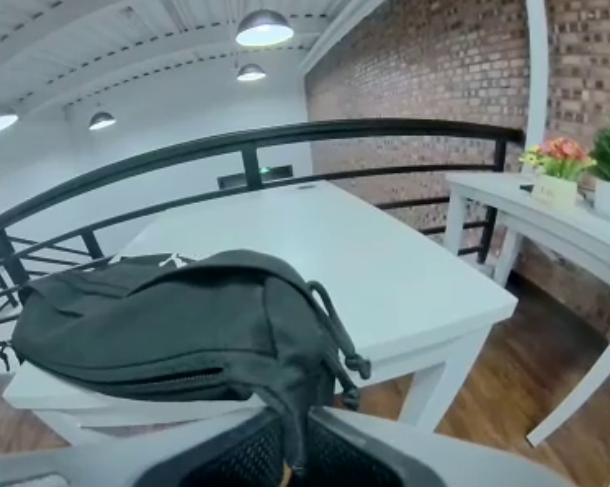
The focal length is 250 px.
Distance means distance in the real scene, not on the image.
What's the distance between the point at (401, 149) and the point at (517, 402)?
8 feet
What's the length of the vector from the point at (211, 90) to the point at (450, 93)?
17 feet
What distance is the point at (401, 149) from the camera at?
8 feet
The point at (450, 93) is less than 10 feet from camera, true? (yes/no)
yes
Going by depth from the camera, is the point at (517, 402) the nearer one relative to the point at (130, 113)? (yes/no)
yes
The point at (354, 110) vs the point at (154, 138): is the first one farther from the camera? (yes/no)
no
